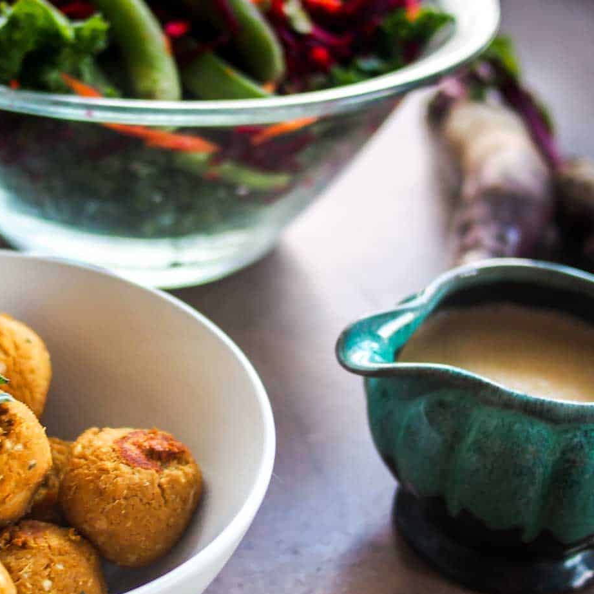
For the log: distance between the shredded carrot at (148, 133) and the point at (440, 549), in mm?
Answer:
About 161 mm.
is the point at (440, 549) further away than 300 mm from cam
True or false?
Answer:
True.
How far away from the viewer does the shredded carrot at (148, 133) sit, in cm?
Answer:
About 46.7 cm.
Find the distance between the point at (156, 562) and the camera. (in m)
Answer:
About 0.395 m.
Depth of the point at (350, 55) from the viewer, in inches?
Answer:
About 21.4 in.
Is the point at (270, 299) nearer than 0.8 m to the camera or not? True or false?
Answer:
True.
